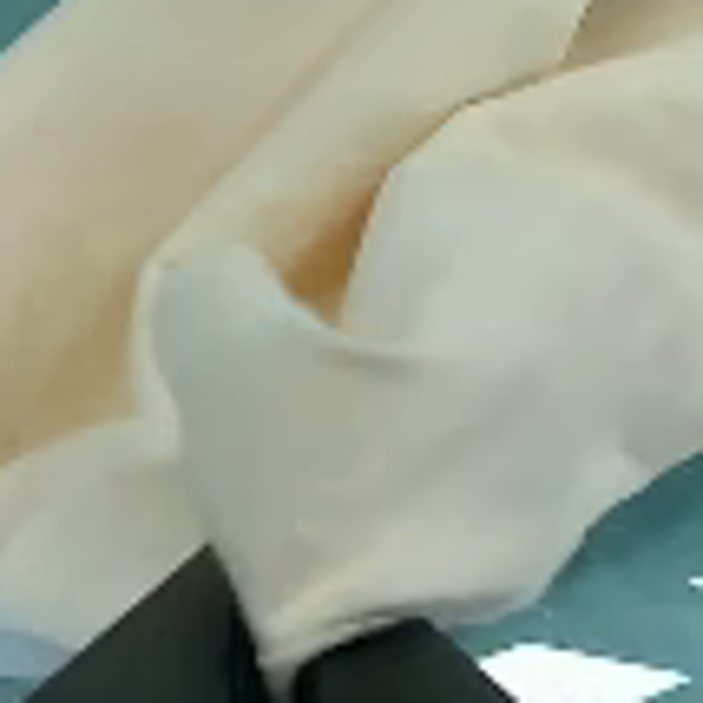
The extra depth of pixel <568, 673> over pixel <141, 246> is 89mm.
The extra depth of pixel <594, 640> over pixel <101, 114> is 97mm.
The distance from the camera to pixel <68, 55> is 257mm.
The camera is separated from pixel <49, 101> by 256mm.
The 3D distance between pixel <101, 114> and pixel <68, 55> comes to 11mm.
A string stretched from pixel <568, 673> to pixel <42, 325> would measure 157mm.
